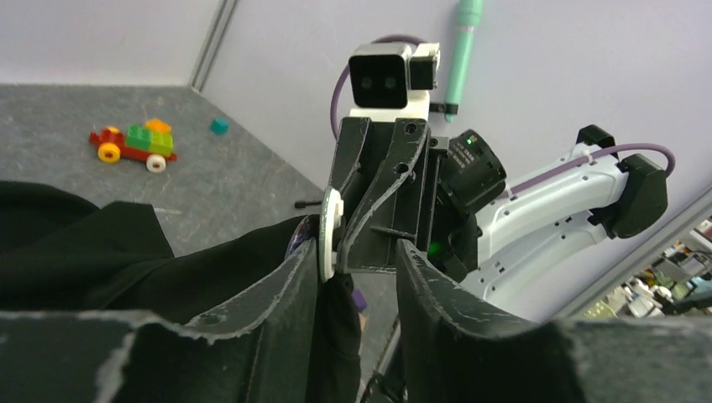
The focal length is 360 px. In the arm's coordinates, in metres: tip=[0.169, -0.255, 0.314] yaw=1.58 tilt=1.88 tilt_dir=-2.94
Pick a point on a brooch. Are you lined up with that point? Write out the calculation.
Brooch: at (330, 231)
Spot straight below the gripper: below the image
Offset right in the image ≈ -0.007 m
Offset up in the image ≈ 0.021 m
Image right, in the arm's axes = (cos(yaw), sin(yaw)) = (cos(1.58), sin(1.58)) = (-0.009, 1.000)
Image up, in the arm's axes = (-sin(yaw), cos(yaw)) = (-1.000, -0.009)
Move = offset right × image right + offset up × image up = -0.007 × (-0.009, 1.000) + 0.021 × (-1.000, -0.009) = (-0.021, -0.007) m
New position = tip + move = (0.169, -0.255) + (-0.021, -0.007) = (0.148, -0.262) m
Length of the move = √((-0.021)² + (-0.007)²) = 0.022 m
Lined up (within 0.02 m)? 0.022 ≥ 0.02, so no
